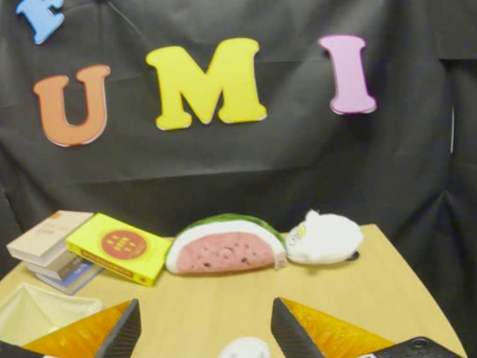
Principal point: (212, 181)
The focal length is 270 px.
Determine the 3D coordinates of the yellow book in the camera frame, defined as x right, y up, z backward, and express them in cm.
(-25.2, -19.1, -66.6)
